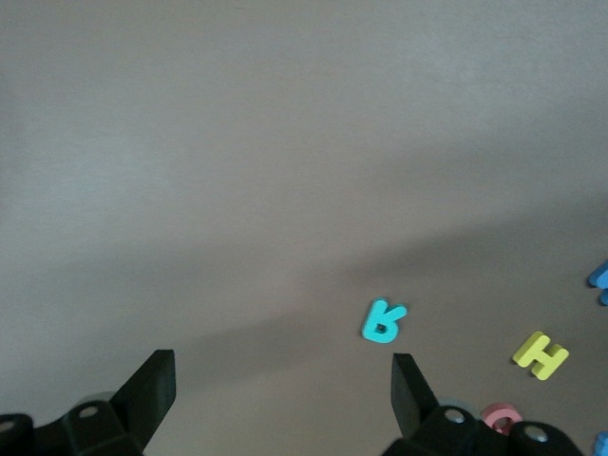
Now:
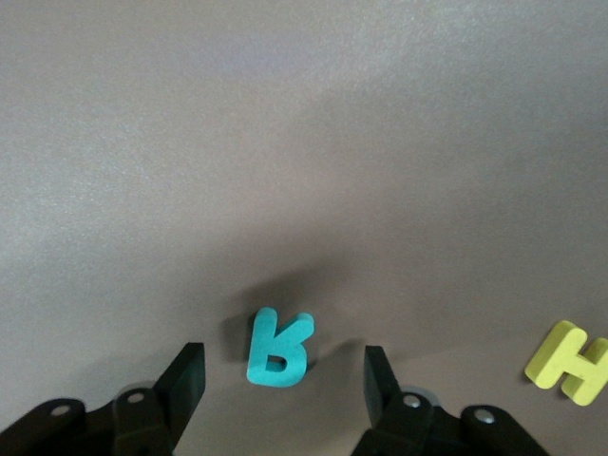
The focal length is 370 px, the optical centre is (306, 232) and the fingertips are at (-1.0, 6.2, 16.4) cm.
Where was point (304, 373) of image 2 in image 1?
[395, 337]
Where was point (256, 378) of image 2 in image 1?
[368, 335]
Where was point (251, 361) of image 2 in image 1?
[367, 325]
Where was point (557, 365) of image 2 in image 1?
[531, 355]
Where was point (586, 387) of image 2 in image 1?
[545, 369]
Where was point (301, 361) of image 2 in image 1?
[395, 329]
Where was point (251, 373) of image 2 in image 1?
[365, 332]
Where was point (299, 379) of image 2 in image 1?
[392, 340]
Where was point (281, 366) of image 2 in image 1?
[382, 331]
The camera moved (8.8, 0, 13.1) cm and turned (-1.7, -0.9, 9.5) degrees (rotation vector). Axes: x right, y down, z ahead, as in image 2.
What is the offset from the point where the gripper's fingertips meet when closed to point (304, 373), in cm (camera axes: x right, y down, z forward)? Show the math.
Same point in image 1: (395, 337)
Lens distortion: small
With the camera's turn undone = (395, 337) rotated by (1.7, 0.9, -9.5) degrees = (416, 309)
Disparity in x = 416 - 304 = 112 px
Pixels from centre = 416 - 306 = 110 px
Depth = (focal length * move right - pixels from centre * move ahead) / disparity = (370 * 8.8 - 110 * 13.1) / 112 = (3256 - 1441) / 112 = 1815 / 112 = 16.2 cm
Right of the camera = (x - centre x) * depth / focal length = (304 - 306) * 16.2 / 370 = -0.1 cm
Down from the camera = (y - centre y) * depth / focal length = (373 - 232) * 16.2 / 370 = 6.2 cm
From the fingertips = (right, down, depth) - fingertips = (-0.1, 6.2, 16.2) - (-1.0, 6.2, 16.4) = (0.9, 0.0, -0.2) cm
Between the fingers? yes
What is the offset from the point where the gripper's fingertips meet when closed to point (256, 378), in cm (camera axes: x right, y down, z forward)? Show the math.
Same point in image 1: (368, 335)
Lens distortion: small
With the camera's turn undone = (368, 335) rotated by (1.7, 0.9, -9.5) degrees = (389, 312)
Disparity in x = 389 - 256 = 133 px
Pixels from centre = 389 - 306 = 83 px
Depth = (focal length * move right - pixels from centre * move ahead) / disparity = (370 * 8.8 - 83 * 13.1) / 133 = (3256 - 1087.3) / 133 = 2168.7 / 133 = 16.3 cm
Right of the camera = (x - centre x) * depth / focal length = (256 - 306) * 16.3 / 370 = -2.2 cm
Down from the camera = (y - centre y) * depth / focal length = (378 - 232) * 16.3 / 370 = 6.4 cm
From the fingertips = (right, down, depth) - fingertips = (-2.2, 6.4, 16.3) - (-1.0, 6.2, 16.4) = (-1.2, 0.2, -0.1) cm
Between the fingers? yes
